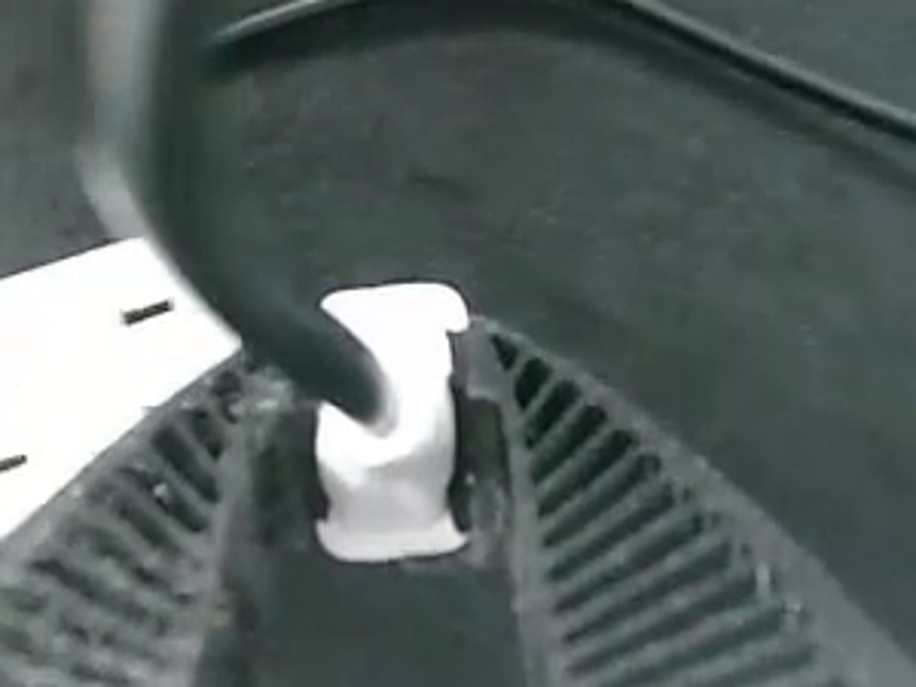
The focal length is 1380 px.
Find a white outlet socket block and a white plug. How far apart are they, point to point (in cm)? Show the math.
White outlet socket block: at (1, 401), depth ≈ 16.8 cm
White plug: at (398, 483), depth ≈ 12.2 cm
Difference in the image plane ≈ 5.0 cm
Depth difference = 16.8 - 12.2 = 4.6 cm
Total distance = sqrt(difference in the image plane^2 + depth difference^2) = sqrt(5.0^2 + 4.6^2) = 6.8 cm
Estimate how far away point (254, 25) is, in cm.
20.3
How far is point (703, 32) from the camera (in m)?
0.201
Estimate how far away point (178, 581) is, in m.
0.094
